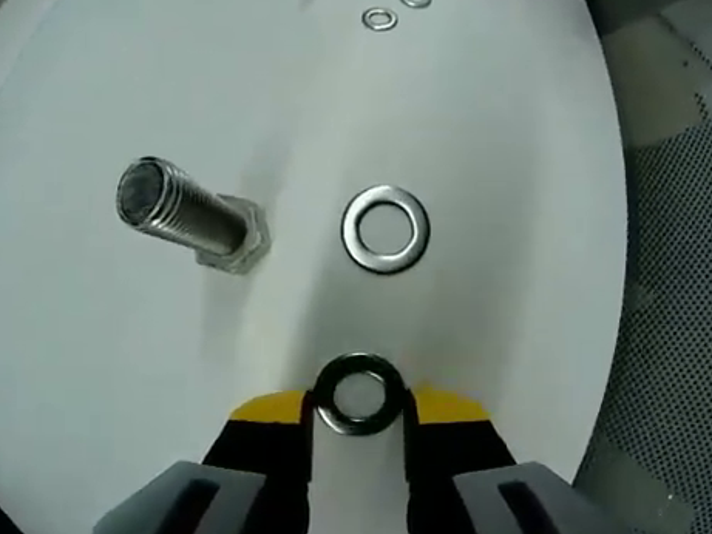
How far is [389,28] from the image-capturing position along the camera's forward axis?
0.142 metres

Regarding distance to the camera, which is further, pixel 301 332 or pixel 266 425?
pixel 301 332

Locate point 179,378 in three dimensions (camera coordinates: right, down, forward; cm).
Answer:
(-8.0, 5.2, 12.8)

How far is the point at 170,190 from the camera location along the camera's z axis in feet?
0.225

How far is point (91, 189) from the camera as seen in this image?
136 millimetres

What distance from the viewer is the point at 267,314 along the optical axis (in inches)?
5.14

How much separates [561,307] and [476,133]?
0.091 metres

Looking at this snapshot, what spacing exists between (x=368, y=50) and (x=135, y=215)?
0.138 m

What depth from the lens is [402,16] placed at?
0.470ft

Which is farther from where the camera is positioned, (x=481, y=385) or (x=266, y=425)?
(x=481, y=385)

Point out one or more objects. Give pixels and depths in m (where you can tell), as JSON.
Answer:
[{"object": "washer", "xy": [357, 394], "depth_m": 0.128}, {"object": "threaded stud", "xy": [187, 215], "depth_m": 0.079}, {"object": "tabletop", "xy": [71, 273]}]

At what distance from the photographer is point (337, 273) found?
0.132m

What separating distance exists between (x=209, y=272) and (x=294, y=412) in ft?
0.237

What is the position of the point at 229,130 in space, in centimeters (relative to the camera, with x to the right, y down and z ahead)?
(-6.0, -6.4, 13.7)

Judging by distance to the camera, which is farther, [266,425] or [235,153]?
[235,153]

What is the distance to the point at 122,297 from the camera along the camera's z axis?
13.1cm

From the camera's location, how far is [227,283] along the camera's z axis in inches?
5.18
